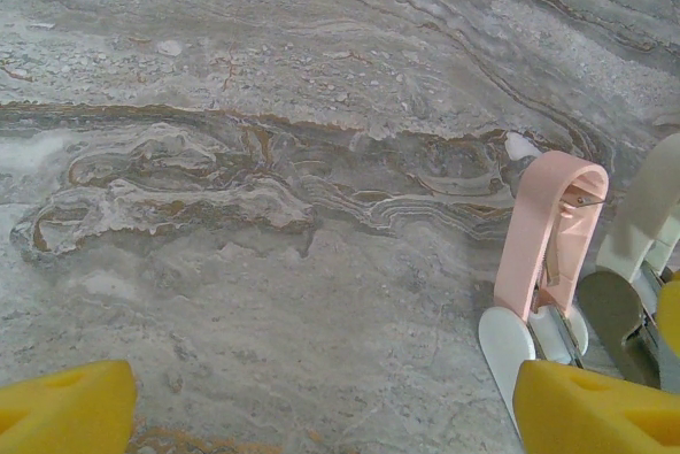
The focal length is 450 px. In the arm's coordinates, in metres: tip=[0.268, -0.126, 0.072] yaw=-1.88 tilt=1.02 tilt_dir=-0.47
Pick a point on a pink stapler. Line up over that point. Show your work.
Pink stapler: at (546, 241)
Going straight down, the gripper lands at: (278, 423)
Error right in the picture ≈ 0.073 m
Error up in the picture ≈ 0.047 m
Picture right, in the arm's axes = (cos(yaw), sin(yaw)) = (cos(-1.88), sin(-1.88)) = (-0.304, -0.953)
Picture up, in the arm's axes = (-sin(yaw), cos(yaw)) = (0.953, -0.304)
Move = error right * picture right + error up * picture up = 0.073 * (-0.304, -0.953) + 0.047 * (0.953, -0.304) = (0.023, -0.084) m
Goal = tip + move = (0.268, -0.126) + (0.023, -0.084) = (0.291, -0.210) m
Distance to move = sqrt(0.023^2 + (-0.084)^2) = 0.087 m
Lined up already (within 0.02 m)? 0.087 >= 0.02, so no
